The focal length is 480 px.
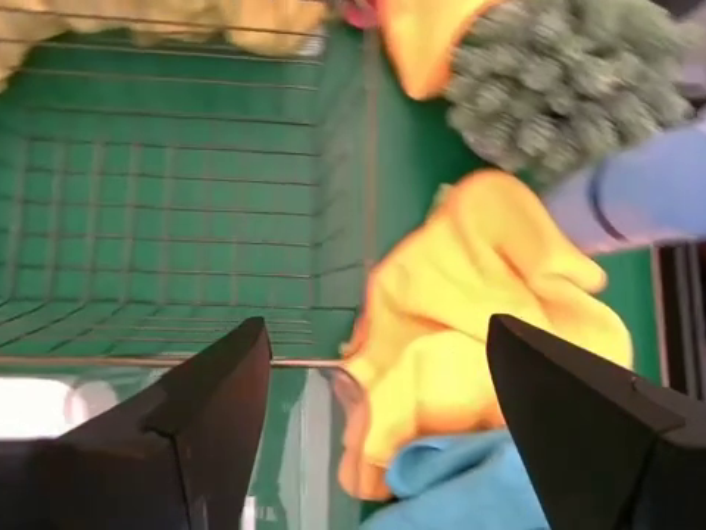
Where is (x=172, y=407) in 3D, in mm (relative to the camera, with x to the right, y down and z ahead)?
(-25, 20, 64)

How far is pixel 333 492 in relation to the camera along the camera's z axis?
366 millimetres

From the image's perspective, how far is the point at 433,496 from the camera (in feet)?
1.02

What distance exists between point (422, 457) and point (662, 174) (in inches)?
8.81

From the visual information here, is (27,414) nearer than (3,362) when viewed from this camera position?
Yes

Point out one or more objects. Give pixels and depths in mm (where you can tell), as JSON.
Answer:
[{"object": "wire basket", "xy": [158, 193]}, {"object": "orange towel", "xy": [450, 315], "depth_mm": 353}]

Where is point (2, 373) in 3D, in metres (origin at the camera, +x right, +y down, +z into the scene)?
(-0.263, 0.081, 0.342)

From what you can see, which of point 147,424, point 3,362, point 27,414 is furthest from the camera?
point 3,362

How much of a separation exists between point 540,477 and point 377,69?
38.9 cm

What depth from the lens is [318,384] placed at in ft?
1.23

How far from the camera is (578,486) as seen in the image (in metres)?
0.08

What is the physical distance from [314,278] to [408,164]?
0.418ft

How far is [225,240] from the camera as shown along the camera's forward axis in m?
0.38

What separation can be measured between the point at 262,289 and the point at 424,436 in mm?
164

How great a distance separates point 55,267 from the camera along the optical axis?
35.7cm

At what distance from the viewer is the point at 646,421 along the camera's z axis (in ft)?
0.21

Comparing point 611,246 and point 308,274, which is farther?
point 308,274

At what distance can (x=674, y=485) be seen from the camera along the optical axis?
58 millimetres
